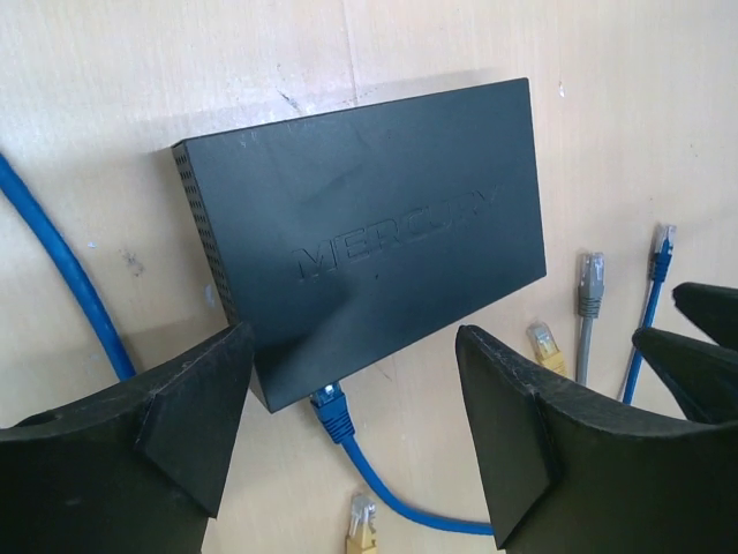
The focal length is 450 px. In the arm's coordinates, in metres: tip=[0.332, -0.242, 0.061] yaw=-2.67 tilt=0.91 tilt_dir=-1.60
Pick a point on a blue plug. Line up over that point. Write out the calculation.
Blue plug: pixel (331, 406)
Spot straight below the gripper: (323, 320)
Gap right in the picture ≈ 0.008 m
Gap up in the picture ≈ -0.040 m
Picture right, in the arm's axes = (cos(yaw), sin(yaw)) = (cos(-2.67), sin(-2.67)) = (-0.891, -0.454)
Picture up, in the arm's axes = (-sin(yaw), cos(yaw)) = (0.454, -0.891)
Move = gap right * picture right + gap up * picture up = 0.008 * (-0.891, -0.454) + (-0.040) * (0.454, -0.891) = (-0.025, 0.032) m
Goal = tip + move = (0.332, -0.242) + (-0.025, 0.032) = (0.307, -0.210) m
Length of the move = sqrt((-0.025)^2 + 0.032^2) = 0.041 m
Already lined up (within 0.02 m)? 0.041 >= 0.02, so no
